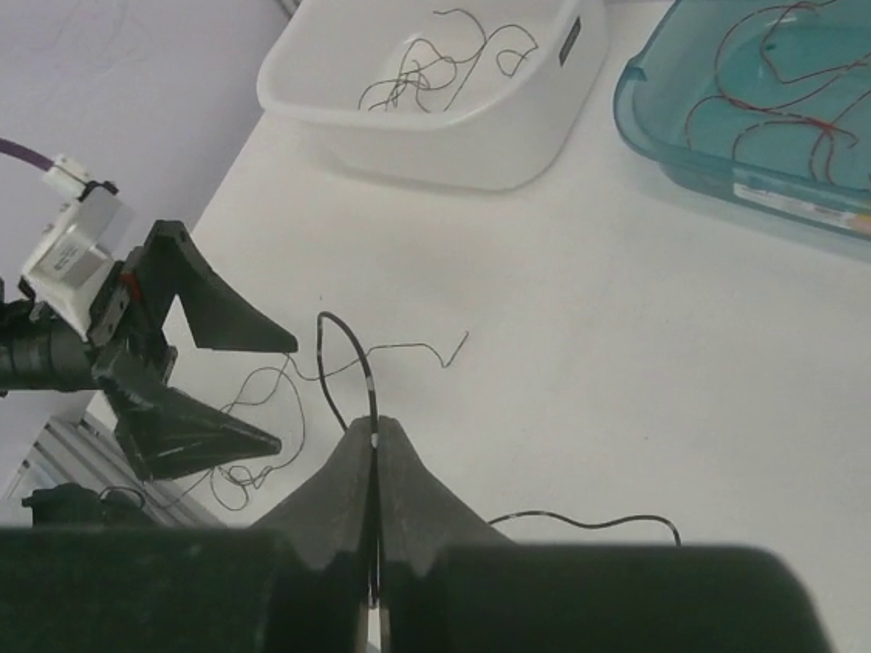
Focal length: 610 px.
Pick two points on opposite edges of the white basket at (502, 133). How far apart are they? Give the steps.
Real span ~ 35.3 cm
Edges: (259, 86), (591, 86)
Apparent span = 591 - 259 = 332 px
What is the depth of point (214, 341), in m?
0.440
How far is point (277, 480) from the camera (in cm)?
63.8
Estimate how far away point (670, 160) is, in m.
0.483
